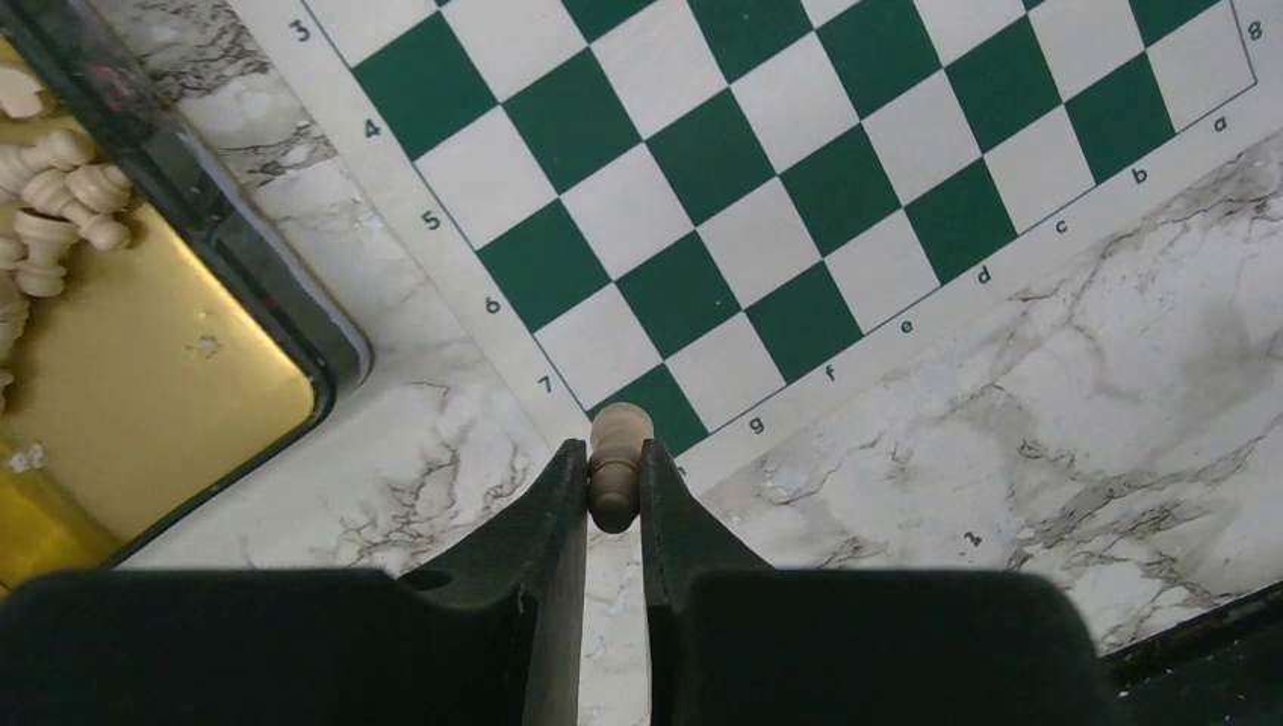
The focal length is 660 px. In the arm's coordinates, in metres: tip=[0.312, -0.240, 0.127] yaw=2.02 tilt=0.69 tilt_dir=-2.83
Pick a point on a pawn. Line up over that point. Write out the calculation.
Pawn: at (46, 192)
Where the gripper would land: (595, 366)
Offset right in the image: about -0.174 m
Offset up in the image: about 0.064 m
Image right, in the arm's axes = (cos(yaw), sin(yaw)) = (cos(2.02), sin(2.02)) = (-0.434, 0.901)
Image up, in the arm's axes = (-sin(yaw), cos(yaw)) = (-0.901, -0.434)
Move = offset right * image right + offset up * image up = -0.174 * (-0.434, 0.901) + 0.064 * (-0.901, -0.434) = (0.018, -0.185) m
New position = tip + move = (0.312, -0.240) + (0.018, -0.185) = (0.330, -0.425) m
Distance to move = sqrt(0.018^2 + (-0.185)^2) = 0.186 m
Lined up to begin with (within 0.02 m)? 0.186 >= 0.02, so no
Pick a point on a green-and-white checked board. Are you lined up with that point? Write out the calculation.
Green-and-white checked board: at (710, 192)
Where the gripper would land: (595, 366)
Offset right in the image: about 0.044 m
Offset up in the image: about 0.066 m
Image right, in the arm's axes = (cos(yaw), sin(yaw)) = (cos(2.02), sin(2.02)) = (-0.434, 0.901)
Image up, in the arm's axes = (-sin(yaw), cos(yaw)) = (-0.901, -0.434)
Move = offset right * image right + offset up * image up = 0.044 * (-0.434, 0.901) + 0.066 * (-0.901, -0.434) = (-0.079, 0.011) m
New position = tip + move = (0.312, -0.240) + (-0.079, 0.011) = (0.233, -0.229) m
Distance to move = sqrt((-0.079)^2 + 0.011^2) = 0.080 m
Lined up (within 0.02 m)? 0.080 >= 0.02, so no
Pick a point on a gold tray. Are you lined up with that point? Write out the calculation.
Gold tray: at (158, 392)
Where the gripper would land: (595, 366)
Offset right in the image: about -0.160 m
Offset up in the image: about -0.006 m
Image right, in the arm's axes = (cos(yaw), sin(yaw)) = (cos(2.02), sin(2.02)) = (-0.434, 0.901)
Image up, in the arm's axes = (-sin(yaw), cos(yaw)) = (-0.901, -0.434)
Move = offset right * image right + offset up * image up = -0.160 * (-0.434, 0.901) + (-0.006) * (-0.901, -0.434) = (0.075, -0.142) m
New position = tip + move = (0.312, -0.240) + (0.075, -0.142) = (0.387, -0.382) m
Distance to move = sqrt(0.075^2 + (-0.142)^2) = 0.161 m
Lined up (within 0.02 m)? 0.161 >= 0.02, so no
